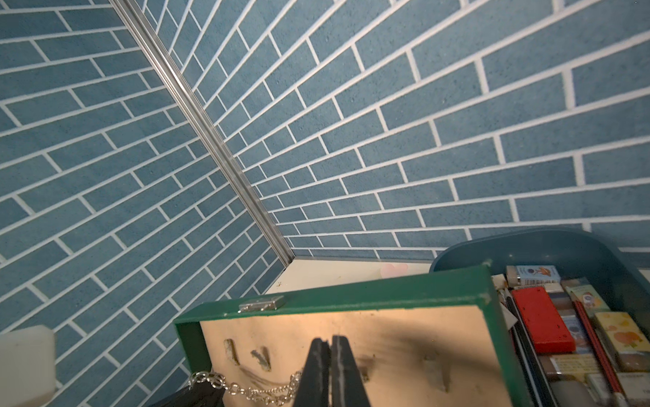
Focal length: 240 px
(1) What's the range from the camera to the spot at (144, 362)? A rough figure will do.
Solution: Approx. 0.49 m
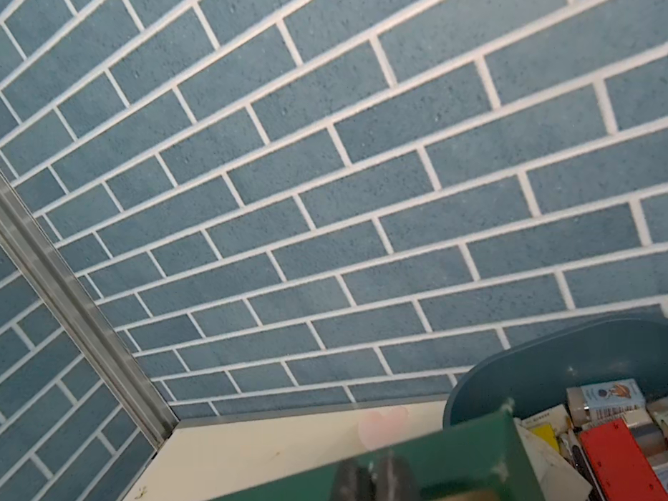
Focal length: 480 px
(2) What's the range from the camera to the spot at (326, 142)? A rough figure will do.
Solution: Approx. 0.39 m
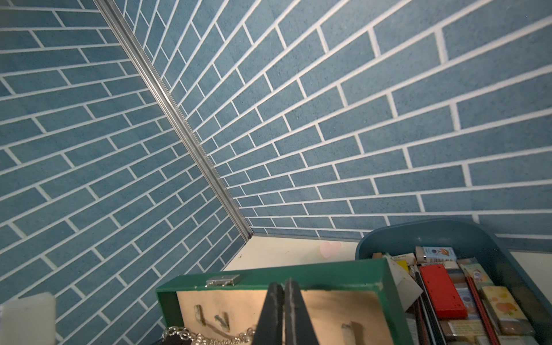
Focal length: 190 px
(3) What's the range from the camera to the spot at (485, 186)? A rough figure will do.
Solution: Approx. 0.27 m
